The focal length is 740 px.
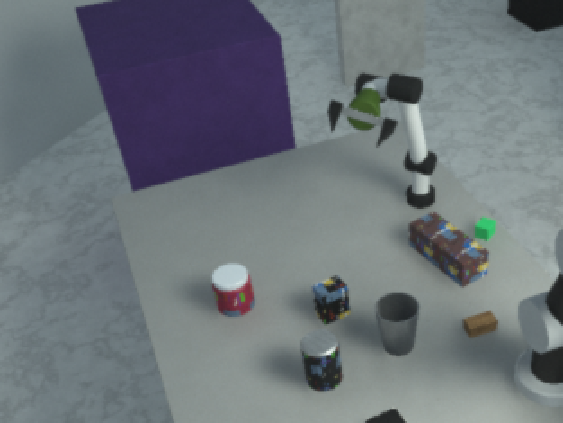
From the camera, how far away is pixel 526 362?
4.625 feet

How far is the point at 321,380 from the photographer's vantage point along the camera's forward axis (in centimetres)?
144.3

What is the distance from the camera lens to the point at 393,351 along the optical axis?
4.963 ft

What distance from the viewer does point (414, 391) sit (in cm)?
143.4

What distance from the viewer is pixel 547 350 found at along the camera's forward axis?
49.99 inches

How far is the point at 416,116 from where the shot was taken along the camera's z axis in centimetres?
174.8

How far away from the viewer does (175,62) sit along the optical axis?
2357 millimetres

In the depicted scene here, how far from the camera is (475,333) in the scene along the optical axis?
1.527 metres
